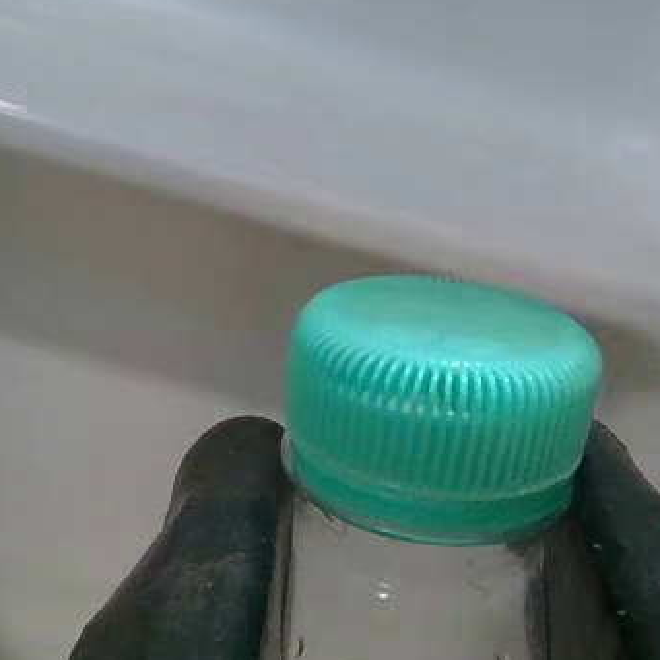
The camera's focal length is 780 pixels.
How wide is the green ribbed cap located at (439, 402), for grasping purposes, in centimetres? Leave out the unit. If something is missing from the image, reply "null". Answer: 3.0
